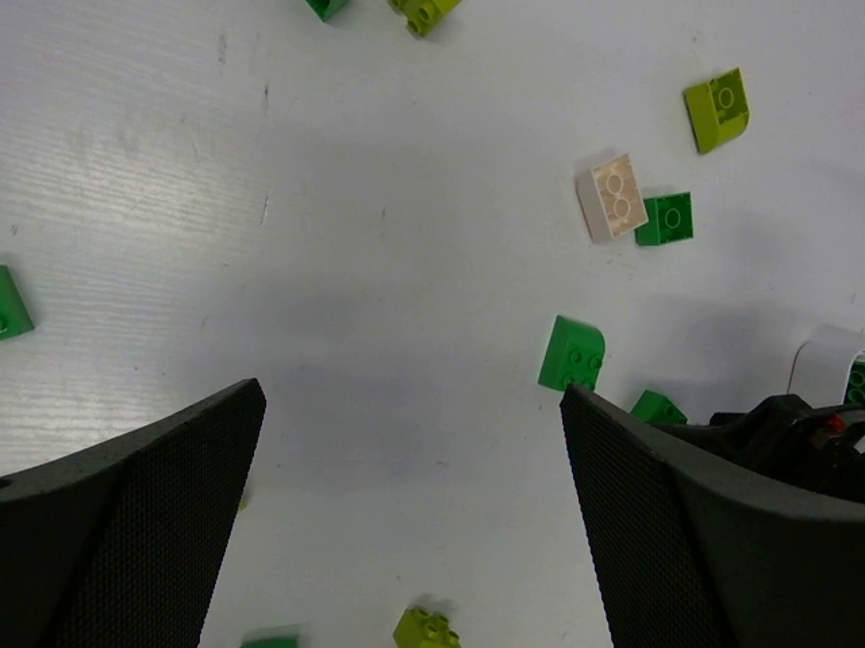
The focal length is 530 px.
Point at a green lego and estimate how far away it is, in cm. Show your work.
Location: (719, 111)
Opposite edges: (711, 79), (727, 141)
Size in the image = √((727 - 711)² + (141 - 79)²) = 64 px
True size ≈ 4.2 cm
Distance from the camera = focal length × true size / size in the image = 530 × 4.2 / 64 = 34.8 cm
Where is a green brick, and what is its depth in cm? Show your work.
Location: (671, 215)
Opposite edges: (662, 196), (666, 243)
Size in the image = √((666 - 662)² + (243 - 196)²) = 47 px
True size ≈ 3.1 cm
Distance from the camera = focal length × true size / size in the image = 530 × 3.1 / 47 = 35.0 cm
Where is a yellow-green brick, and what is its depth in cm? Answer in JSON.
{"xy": [427, 19], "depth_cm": 27.3}
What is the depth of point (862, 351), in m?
0.409
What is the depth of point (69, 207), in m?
0.243
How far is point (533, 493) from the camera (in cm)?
36.0
